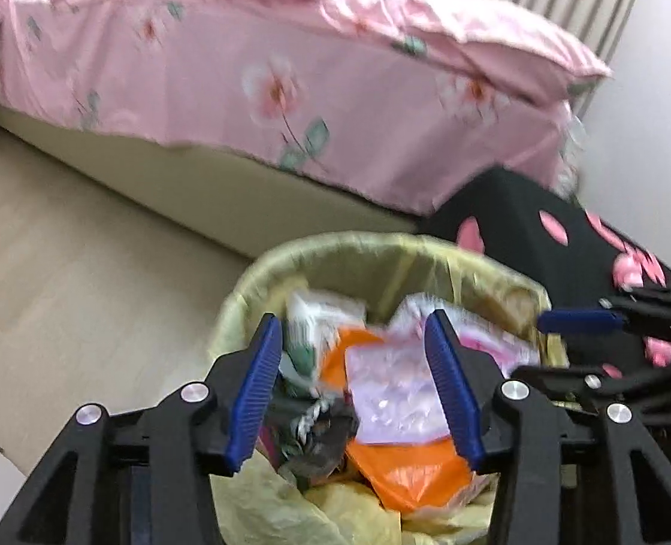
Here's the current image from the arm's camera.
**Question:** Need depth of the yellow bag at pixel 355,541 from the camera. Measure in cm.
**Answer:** 12.4 centimeters

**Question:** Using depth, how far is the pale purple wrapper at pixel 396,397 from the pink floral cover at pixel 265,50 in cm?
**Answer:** 54.3 centimeters

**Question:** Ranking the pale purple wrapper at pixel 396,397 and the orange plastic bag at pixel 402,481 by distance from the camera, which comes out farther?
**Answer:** the pale purple wrapper

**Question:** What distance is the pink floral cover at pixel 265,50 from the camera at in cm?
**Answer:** 50.8 centimeters

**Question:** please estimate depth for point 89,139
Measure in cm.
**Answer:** 75.8 centimeters

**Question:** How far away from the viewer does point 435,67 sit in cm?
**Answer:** 45.6 centimeters

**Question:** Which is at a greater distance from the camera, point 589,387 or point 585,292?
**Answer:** point 585,292

